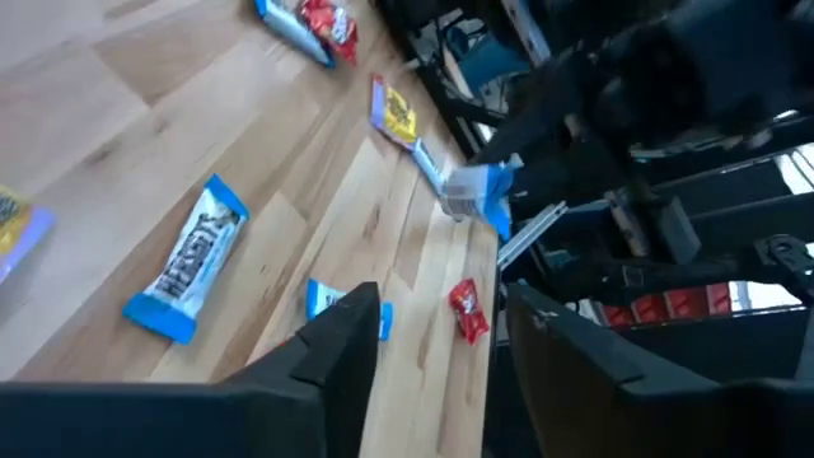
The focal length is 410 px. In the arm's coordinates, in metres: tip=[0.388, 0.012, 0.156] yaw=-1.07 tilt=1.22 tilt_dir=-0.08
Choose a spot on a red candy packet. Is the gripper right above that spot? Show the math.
Red candy packet: pixel (473, 325)
Where the gripper would land: (132, 381)
Offset right in the picture ≈ 0.357 m
Offset up in the picture ≈ 0.129 m
Picture right, in the arm's axes = (cos(yaw), sin(yaw)) = (cos(-1.07), sin(-1.07)) = (0.480, -0.877)
Picture up, in the arm's axes = (-sin(yaw), cos(yaw)) = (0.877, 0.480)
Move = offset right * picture right + offset up * picture up = 0.357 * (0.480, -0.877) + 0.129 * (0.877, 0.480) = (0.284, -0.251) m
Target = tip + move = (0.388, 0.012) + (0.284, -0.251) = (0.672, -0.239) m
Length of the move = sqrt(0.284^2 + (-0.251)^2) = 0.379 m
Lined up (within 0.02 m)? 0.379 >= 0.02, so no
